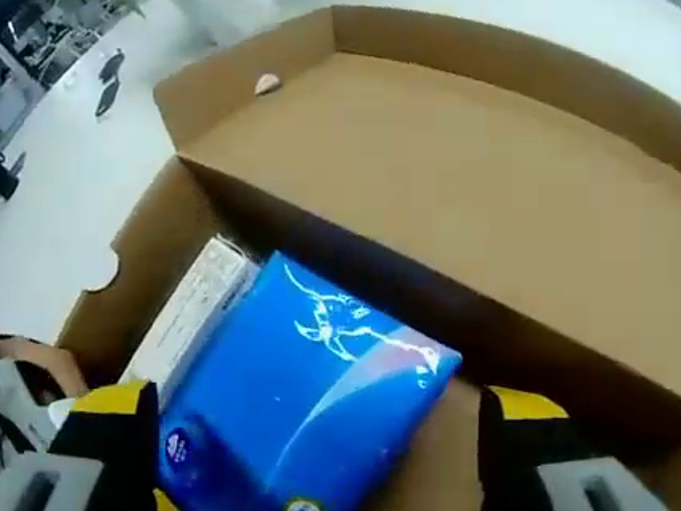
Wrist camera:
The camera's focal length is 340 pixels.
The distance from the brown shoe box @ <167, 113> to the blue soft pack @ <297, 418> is 156 mm.
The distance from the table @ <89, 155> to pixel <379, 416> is 541 mm.
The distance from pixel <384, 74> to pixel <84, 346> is 248 mm.
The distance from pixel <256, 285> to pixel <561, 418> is 133 mm.
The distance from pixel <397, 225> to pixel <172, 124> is 127 mm.
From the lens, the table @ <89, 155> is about 404 mm away.
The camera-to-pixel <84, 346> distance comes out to 147 mm.
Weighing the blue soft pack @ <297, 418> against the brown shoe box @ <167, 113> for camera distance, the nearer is the blue soft pack.
